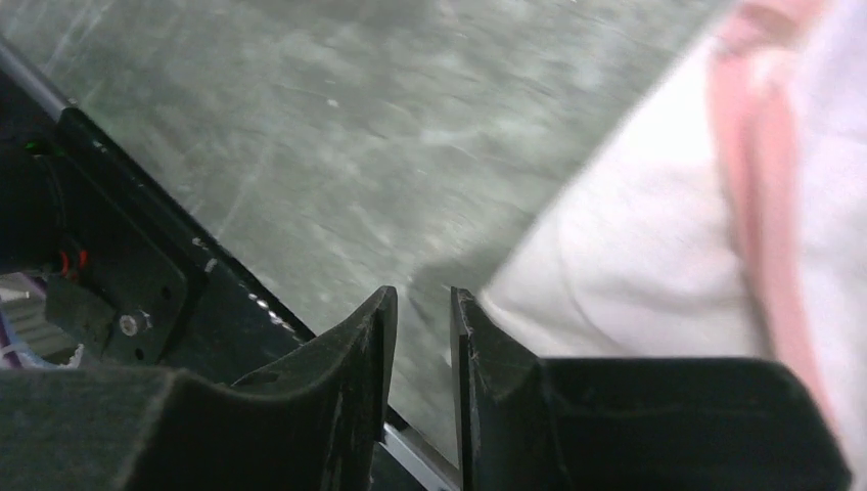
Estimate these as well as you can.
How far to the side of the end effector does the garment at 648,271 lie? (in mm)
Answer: right by 66
